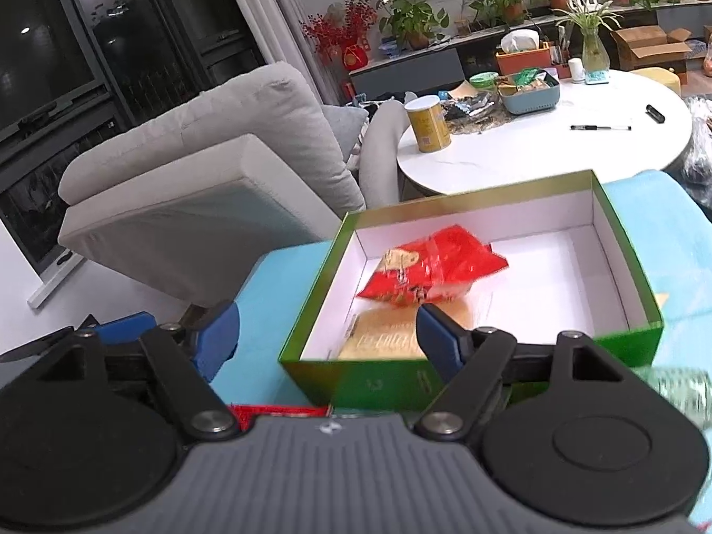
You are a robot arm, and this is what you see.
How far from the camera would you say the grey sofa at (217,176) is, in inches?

That's 19.6 inches.

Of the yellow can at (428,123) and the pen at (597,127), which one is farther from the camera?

The yellow can, I'd say.

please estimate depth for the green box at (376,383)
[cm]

26.7 centimeters.

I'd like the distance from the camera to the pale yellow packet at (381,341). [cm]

Close to 31.7 centimeters.

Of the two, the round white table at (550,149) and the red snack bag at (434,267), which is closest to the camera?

That's the red snack bag.

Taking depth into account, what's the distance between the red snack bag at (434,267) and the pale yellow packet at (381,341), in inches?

That's roughly 3.0 inches.

